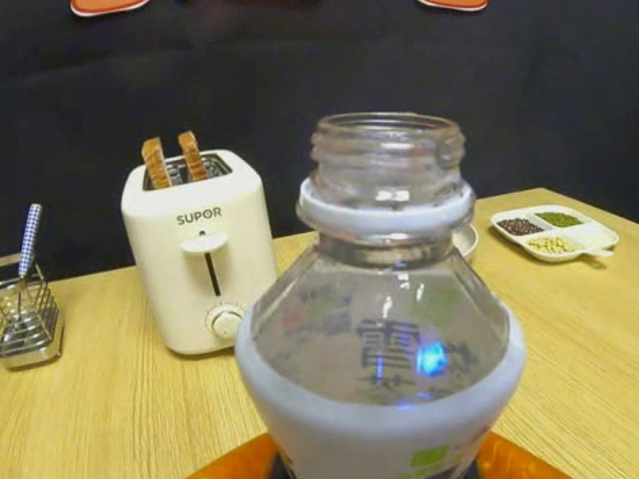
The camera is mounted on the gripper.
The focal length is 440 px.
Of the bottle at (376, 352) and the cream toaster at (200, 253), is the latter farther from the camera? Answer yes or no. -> Yes.
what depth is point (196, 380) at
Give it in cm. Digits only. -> 36.5
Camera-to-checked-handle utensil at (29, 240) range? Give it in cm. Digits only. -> 41.6
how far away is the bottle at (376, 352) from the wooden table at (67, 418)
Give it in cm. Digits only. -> 36.8
